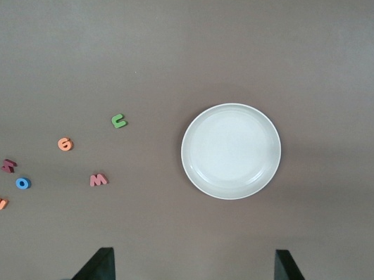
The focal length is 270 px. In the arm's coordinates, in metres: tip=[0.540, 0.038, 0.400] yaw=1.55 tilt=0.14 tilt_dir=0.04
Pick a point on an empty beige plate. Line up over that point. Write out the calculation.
Empty beige plate: at (231, 150)
Going straight down, the gripper lands at: (206, 136)
Gap right in the picture ≈ 0.052 m
Gap up in the picture ≈ -0.029 m
Picture right, in the arm's axes = (cos(yaw), sin(yaw)) = (cos(1.55), sin(1.55)) = (0.021, 1.000)
Picture up, in the arm's axes = (-sin(yaw), cos(yaw)) = (-1.000, 0.021)
Move = gap right × picture right + gap up × picture up = 0.052 × (0.021, 1.000) + (-0.029) × (-1.000, 0.021) = (0.030, 0.051) m
New position = tip + move = (0.540, 0.038) + (0.030, 0.051) = (0.570, 0.089) m
Distance to move = √(0.030² + 0.051²) = 0.059 m
Already lined up (within 0.02 m)? 0.059 ≥ 0.02, so no
